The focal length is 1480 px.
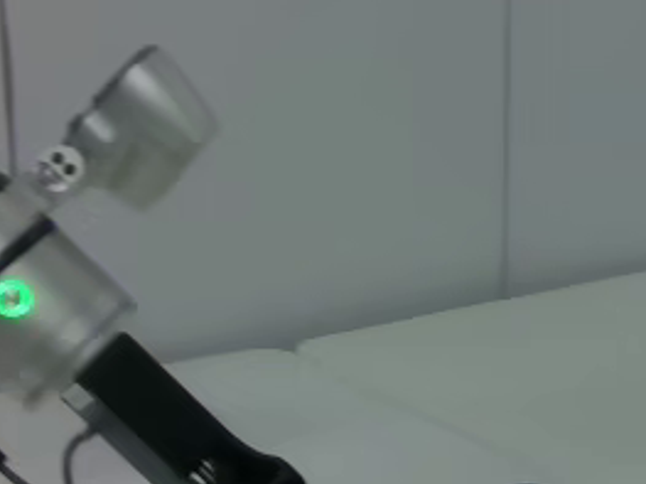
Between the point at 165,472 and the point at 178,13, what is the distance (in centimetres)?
45.6

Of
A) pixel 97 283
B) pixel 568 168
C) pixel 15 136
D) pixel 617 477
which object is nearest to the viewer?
pixel 97 283

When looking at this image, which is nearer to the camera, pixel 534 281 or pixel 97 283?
pixel 97 283

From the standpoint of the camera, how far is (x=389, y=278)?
3.605ft

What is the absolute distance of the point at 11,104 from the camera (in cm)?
93.3

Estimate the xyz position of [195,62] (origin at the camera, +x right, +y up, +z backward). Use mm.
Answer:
(-83, 117, -984)

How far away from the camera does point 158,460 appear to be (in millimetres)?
576

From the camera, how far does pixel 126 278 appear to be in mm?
997

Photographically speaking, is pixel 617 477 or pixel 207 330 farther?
pixel 207 330

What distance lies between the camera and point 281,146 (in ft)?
3.373

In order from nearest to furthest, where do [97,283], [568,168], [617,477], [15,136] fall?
[97,283]
[617,477]
[15,136]
[568,168]

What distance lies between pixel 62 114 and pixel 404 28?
0.826 ft

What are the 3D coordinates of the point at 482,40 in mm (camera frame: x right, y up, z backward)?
(117, 147, -1084)

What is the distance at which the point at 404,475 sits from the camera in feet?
2.627

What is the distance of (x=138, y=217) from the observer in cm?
98.9

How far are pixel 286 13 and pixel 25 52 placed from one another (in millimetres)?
177

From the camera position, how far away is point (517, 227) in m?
1.144

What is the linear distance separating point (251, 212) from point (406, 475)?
11.35 inches

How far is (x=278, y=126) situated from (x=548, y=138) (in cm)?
23.4

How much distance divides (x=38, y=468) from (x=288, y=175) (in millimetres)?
302

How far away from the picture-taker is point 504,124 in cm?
111.3

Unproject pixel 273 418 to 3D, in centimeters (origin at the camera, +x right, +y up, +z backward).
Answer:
(-2.9, -10.6, -89.4)

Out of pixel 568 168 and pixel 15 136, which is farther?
pixel 568 168
